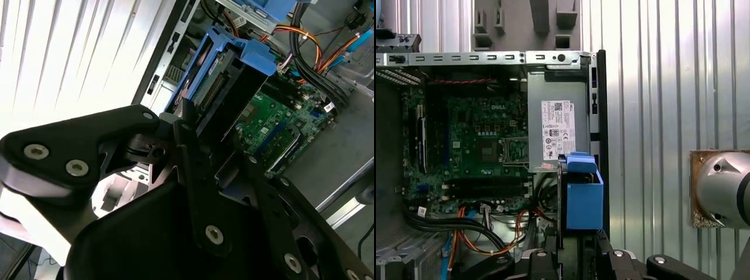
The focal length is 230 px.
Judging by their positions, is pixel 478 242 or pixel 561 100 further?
pixel 478 242

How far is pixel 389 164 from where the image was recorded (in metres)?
0.398

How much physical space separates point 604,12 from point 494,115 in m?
0.301

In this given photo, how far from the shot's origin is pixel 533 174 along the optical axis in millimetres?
451

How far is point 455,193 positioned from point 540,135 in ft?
0.787

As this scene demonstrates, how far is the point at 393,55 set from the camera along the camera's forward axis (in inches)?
11.02

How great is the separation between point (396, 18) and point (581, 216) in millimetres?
545

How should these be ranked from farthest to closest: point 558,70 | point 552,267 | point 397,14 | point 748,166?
point 397,14 > point 748,166 > point 558,70 > point 552,267

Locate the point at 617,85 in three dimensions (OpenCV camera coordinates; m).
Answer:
(0.109, -0.115, 0.463)

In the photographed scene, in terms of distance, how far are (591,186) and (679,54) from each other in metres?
0.455

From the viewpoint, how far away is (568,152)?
0.303 meters

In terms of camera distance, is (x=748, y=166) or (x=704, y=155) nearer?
(x=748, y=166)

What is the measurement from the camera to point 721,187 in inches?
16.00

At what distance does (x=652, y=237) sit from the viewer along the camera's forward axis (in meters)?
0.468

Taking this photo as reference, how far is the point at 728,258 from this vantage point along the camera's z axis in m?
0.471

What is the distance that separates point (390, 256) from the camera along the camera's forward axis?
1.006ft

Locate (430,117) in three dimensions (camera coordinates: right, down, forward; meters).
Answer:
(-0.218, -0.041, 0.377)

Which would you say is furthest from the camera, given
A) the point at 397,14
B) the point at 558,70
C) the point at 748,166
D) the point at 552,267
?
the point at 397,14

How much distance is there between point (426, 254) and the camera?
0.335 m

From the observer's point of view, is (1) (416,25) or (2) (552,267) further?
(1) (416,25)

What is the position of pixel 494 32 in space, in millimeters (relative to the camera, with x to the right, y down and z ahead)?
(-132, -214, 445)

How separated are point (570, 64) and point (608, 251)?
9.10 inches

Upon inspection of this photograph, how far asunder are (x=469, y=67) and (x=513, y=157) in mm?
194
